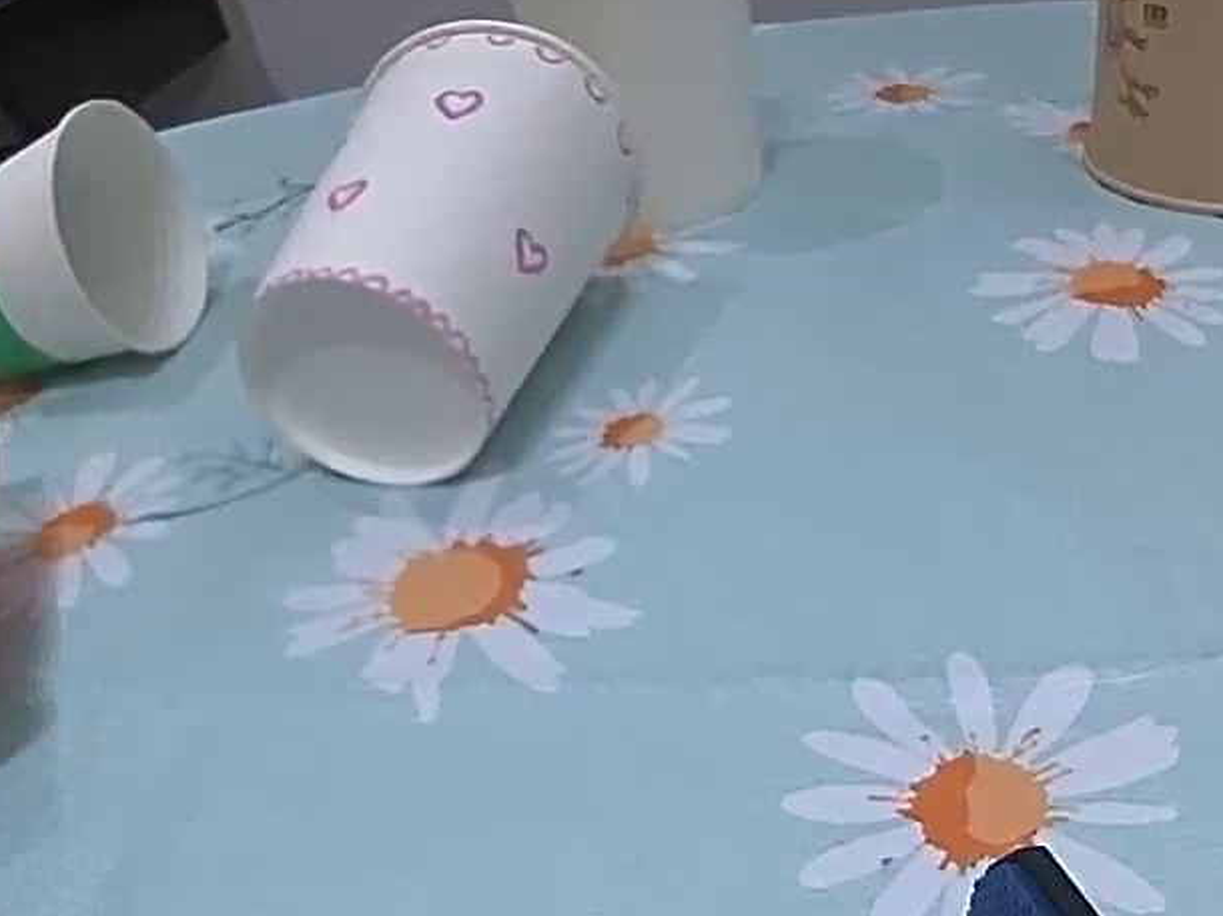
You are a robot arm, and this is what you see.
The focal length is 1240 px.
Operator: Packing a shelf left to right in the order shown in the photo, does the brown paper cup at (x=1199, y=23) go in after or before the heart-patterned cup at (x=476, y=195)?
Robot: after
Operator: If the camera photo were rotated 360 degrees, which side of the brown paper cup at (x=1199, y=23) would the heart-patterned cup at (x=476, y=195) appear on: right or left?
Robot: left
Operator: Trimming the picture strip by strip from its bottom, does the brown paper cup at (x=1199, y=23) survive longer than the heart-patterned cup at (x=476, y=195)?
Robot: yes
